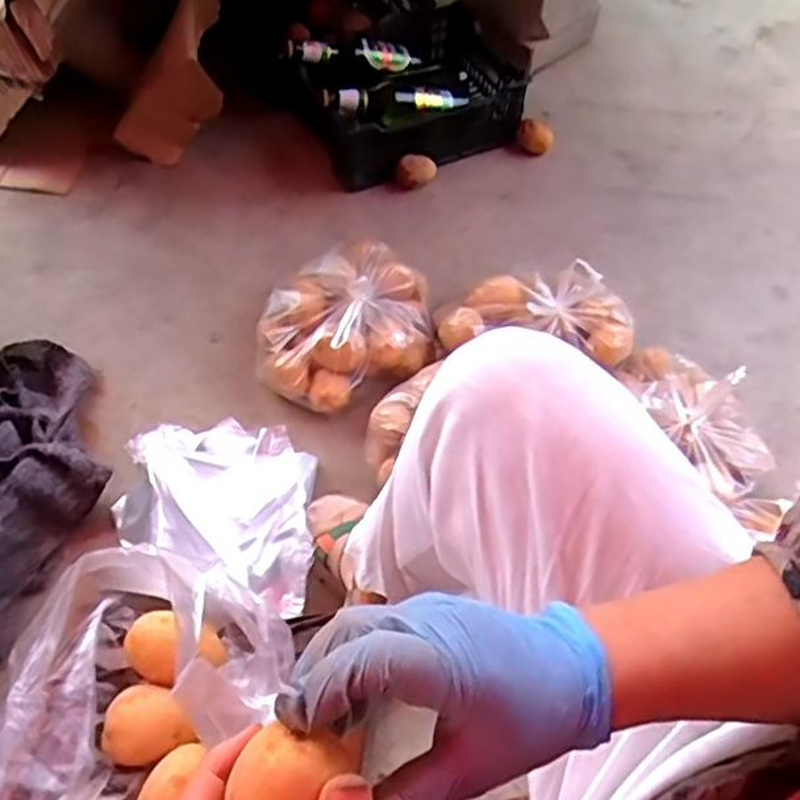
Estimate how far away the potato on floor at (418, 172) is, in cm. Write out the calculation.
Endpoints: (394, 172), (437, 172)
True size ≈ 6.8 cm
Apparent size = 437 - 394 = 43 px
Focal length ≈ 740 px
Depth = focal length * true size / apparent size = 740 * 6.8 / 43 = 117.0 cm
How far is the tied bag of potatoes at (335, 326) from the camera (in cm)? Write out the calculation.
Endpoints: (257, 326), (433, 326)
True size ≈ 23.7 cm
Apparent size = 433 - 257 = 176 px
Depth = focal length * true size / apparent size = 740 * 23.7 / 176 = 99.6 cm
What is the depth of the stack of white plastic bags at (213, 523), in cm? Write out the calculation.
Endpoints: (114, 518), (306, 518)
True size ≈ 22.5 cm
Apparent size = 306 - 114 = 192 px
Depth = focal length * true size / apparent size = 740 * 22.5 / 192 = 86.7 cm
